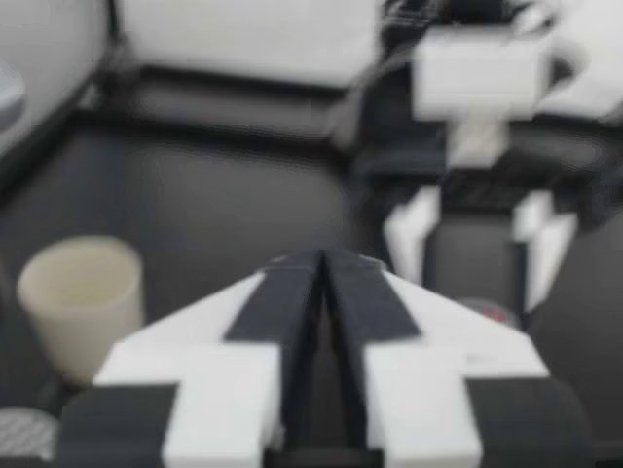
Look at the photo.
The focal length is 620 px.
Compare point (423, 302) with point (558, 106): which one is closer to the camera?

point (423, 302)

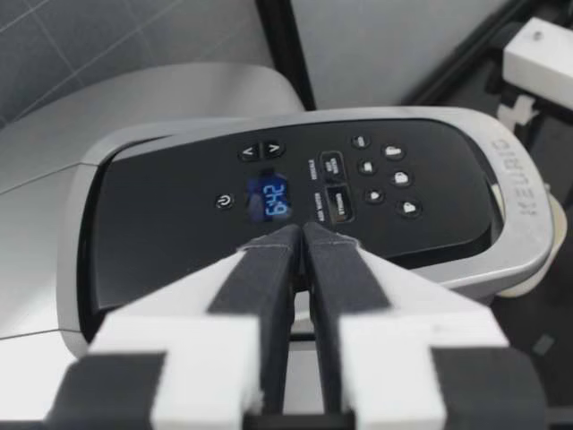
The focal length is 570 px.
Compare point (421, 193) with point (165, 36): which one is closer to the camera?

point (421, 193)

